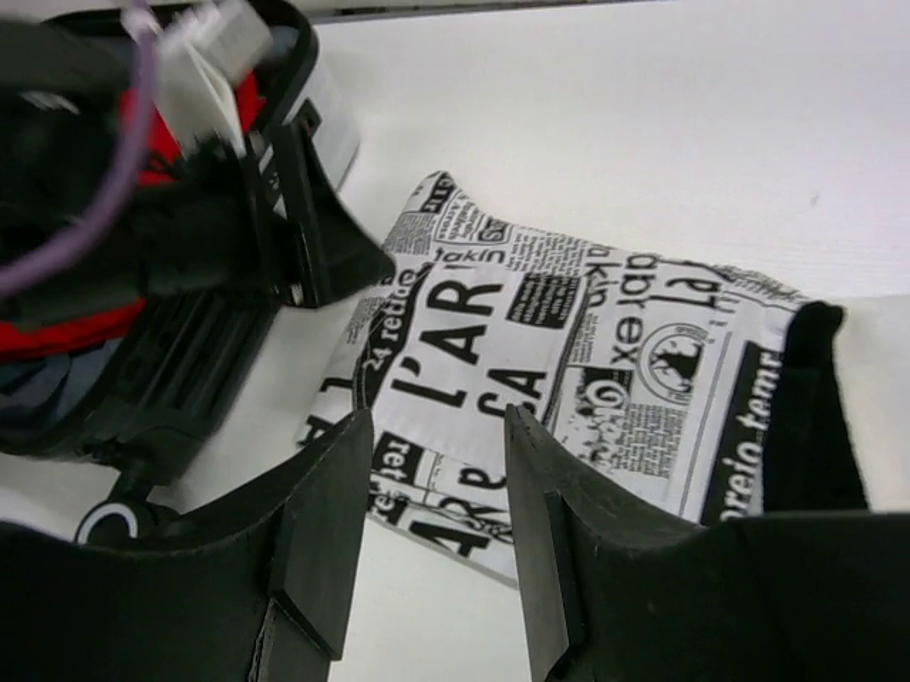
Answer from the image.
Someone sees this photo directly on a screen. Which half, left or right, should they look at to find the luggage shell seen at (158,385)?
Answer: left
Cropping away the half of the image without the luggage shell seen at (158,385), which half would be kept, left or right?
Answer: left
